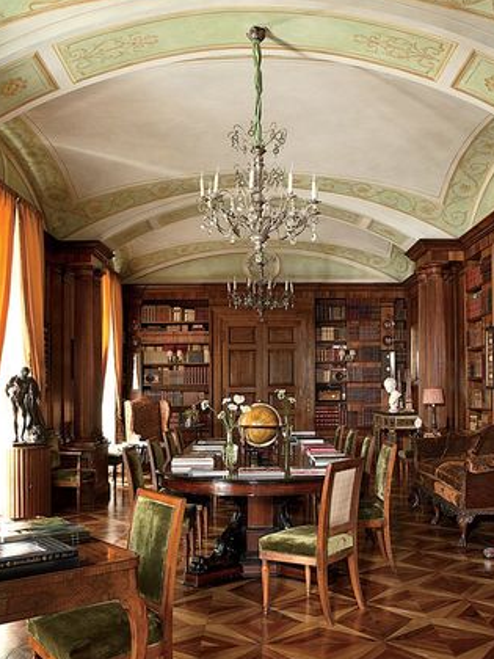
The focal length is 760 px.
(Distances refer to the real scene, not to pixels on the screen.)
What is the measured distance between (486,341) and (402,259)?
4.53 m

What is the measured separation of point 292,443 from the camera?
728 cm

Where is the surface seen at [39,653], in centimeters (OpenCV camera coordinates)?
(-82, 128, 300)

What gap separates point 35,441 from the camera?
23.3 feet

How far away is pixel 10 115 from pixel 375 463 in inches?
158

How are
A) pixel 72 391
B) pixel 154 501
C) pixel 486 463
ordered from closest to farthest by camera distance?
pixel 154 501, pixel 486 463, pixel 72 391

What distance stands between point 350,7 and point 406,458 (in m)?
6.24

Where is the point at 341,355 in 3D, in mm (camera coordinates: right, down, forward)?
(1678, 462, 13508)

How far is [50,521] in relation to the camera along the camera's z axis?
9.56ft

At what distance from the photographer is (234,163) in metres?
8.70

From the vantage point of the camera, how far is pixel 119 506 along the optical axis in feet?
29.0

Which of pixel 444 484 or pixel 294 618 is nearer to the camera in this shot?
pixel 294 618

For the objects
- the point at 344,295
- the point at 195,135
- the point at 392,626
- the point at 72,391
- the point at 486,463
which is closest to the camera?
the point at 392,626

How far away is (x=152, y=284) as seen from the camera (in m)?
13.6

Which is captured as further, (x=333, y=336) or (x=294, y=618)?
(x=333, y=336)

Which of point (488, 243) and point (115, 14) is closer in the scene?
point (115, 14)

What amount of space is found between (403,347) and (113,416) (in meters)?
5.23

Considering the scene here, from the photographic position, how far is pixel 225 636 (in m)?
4.19

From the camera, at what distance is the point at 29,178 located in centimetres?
829

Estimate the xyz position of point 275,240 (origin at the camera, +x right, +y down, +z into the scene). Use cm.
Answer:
(48, -149, 1279)

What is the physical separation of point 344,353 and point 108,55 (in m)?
8.85

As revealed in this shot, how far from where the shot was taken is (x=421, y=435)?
9511 mm

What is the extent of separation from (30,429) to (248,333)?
22.4ft
